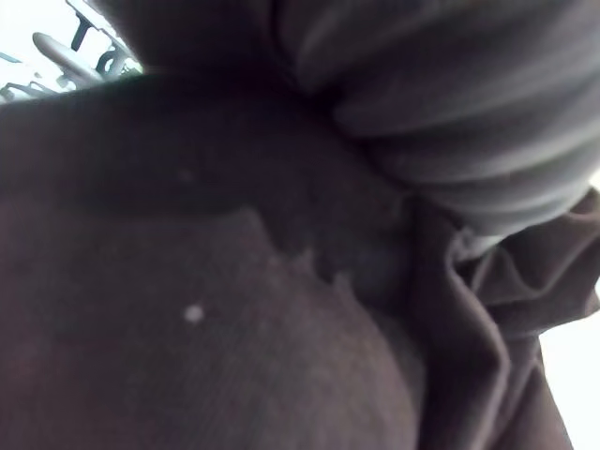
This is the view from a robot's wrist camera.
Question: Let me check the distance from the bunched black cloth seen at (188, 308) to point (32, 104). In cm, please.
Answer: 5.7 centimeters

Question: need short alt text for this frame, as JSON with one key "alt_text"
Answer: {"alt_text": "Blurry close-up of dark, folded fabric with bright background showing at the corners"}

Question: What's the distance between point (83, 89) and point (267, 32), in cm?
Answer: 4.6 centimeters

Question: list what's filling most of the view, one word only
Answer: fabric

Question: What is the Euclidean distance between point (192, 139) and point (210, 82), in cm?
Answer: 1.4 centimeters

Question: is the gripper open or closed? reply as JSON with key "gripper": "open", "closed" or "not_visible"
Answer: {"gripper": "not_visible"}

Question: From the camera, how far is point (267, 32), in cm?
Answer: 4.8 centimeters

